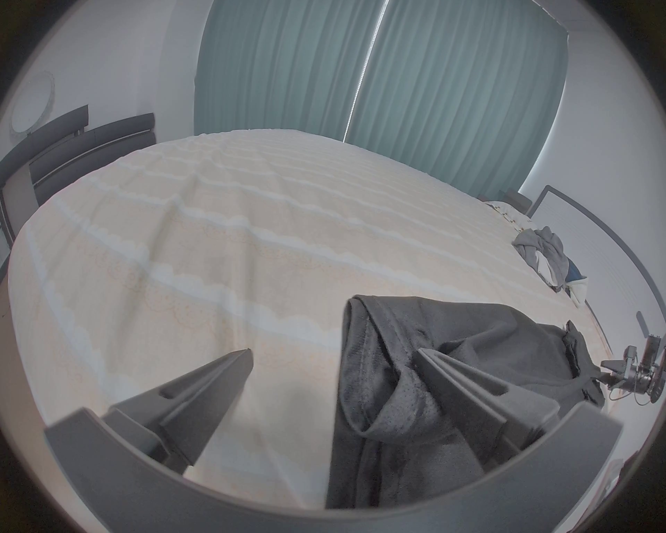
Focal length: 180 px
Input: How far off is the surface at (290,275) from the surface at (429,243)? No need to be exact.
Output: Approx. 20 cm
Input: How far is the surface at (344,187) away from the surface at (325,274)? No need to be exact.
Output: Approx. 22 cm
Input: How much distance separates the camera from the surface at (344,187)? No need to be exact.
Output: Approx. 30 cm
